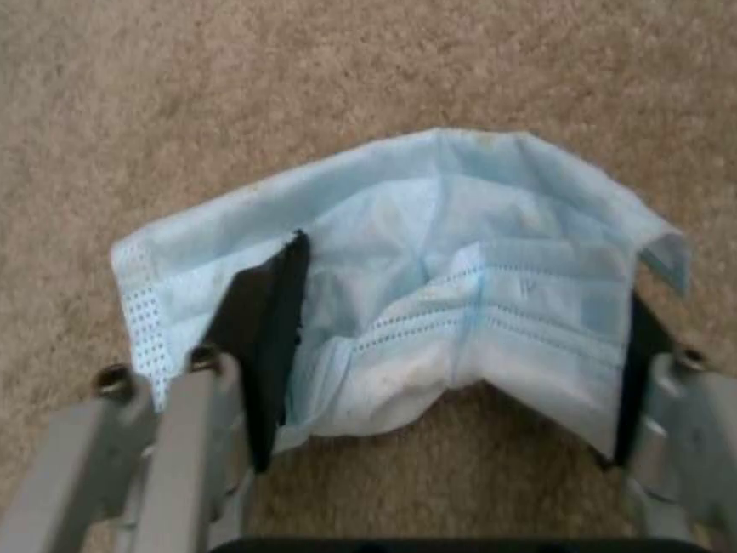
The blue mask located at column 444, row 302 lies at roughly 11 centimeters from the camera.
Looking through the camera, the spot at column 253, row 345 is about 9 centimeters away.
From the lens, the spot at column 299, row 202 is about 13 centimeters away.
